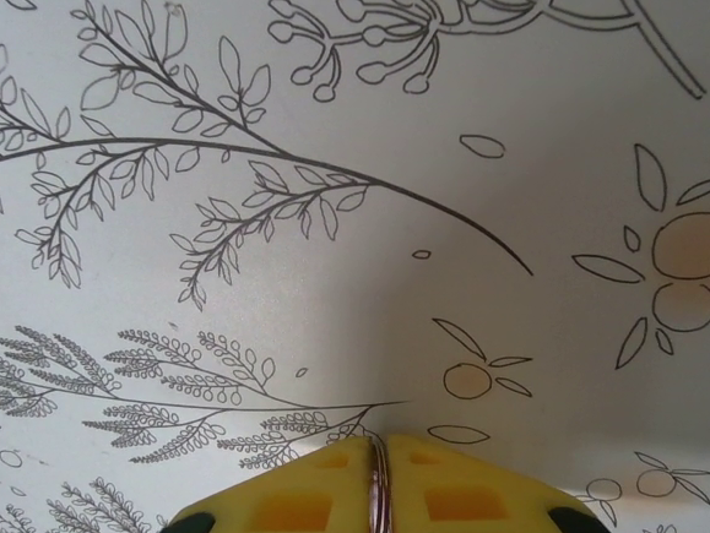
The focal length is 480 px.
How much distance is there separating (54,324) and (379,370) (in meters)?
0.07

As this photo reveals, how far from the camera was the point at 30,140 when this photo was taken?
0.288ft

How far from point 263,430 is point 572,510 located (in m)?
0.06

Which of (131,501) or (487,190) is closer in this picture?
(487,190)

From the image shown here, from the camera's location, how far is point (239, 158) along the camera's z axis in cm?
8.0

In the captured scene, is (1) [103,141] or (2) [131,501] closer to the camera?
(1) [103,141]

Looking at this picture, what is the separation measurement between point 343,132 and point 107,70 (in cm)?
4.1

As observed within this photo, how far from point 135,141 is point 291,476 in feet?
0.20

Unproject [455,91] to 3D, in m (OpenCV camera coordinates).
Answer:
(0.015, -0.025, 0.069)

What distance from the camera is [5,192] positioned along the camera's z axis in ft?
0.31

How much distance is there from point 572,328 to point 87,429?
109 millimetres

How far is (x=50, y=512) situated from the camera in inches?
5.06

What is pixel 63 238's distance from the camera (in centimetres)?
9.4

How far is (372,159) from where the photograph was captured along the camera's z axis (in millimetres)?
75

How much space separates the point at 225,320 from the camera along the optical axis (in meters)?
0.09

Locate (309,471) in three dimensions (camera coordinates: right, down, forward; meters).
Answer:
(-0.007, 0.032, 0.075)

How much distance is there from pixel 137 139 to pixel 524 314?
0.07 meters

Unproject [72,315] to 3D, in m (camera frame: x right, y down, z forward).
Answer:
(-0.059, 0.010, 0.101)

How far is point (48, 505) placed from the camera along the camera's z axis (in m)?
0.13

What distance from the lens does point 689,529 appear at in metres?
0.09
